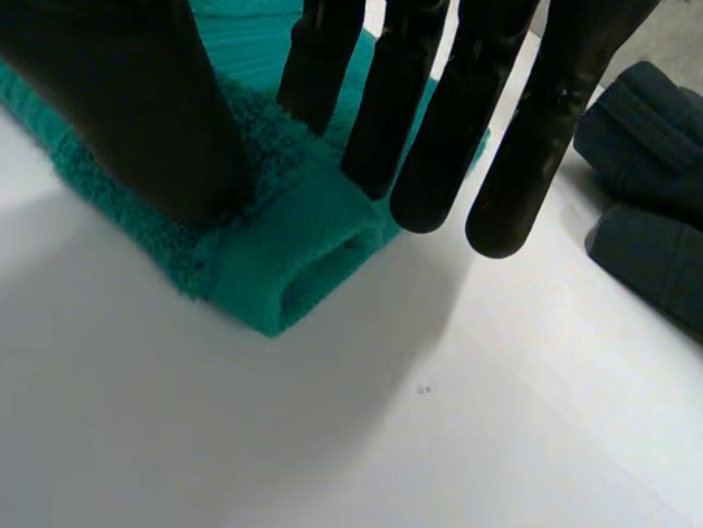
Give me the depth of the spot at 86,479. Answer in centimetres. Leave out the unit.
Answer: 8.4
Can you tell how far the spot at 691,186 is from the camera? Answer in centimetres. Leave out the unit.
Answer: 23.1
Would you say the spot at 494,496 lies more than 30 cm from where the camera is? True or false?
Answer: false
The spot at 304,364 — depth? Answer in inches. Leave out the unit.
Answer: 4.7
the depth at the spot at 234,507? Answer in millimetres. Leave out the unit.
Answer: 94
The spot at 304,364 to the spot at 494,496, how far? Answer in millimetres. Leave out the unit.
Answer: 57
